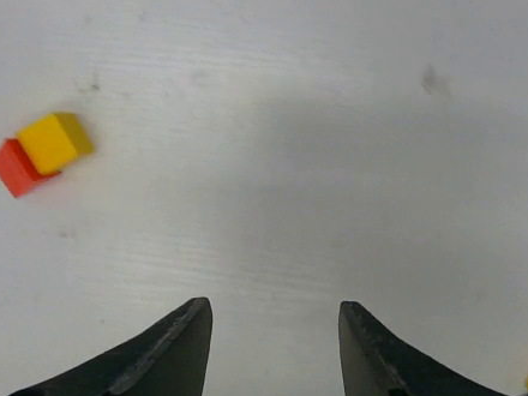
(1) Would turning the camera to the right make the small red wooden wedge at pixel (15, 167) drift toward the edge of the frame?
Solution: Yes.
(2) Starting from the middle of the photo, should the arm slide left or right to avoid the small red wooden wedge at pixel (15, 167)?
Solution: Right.
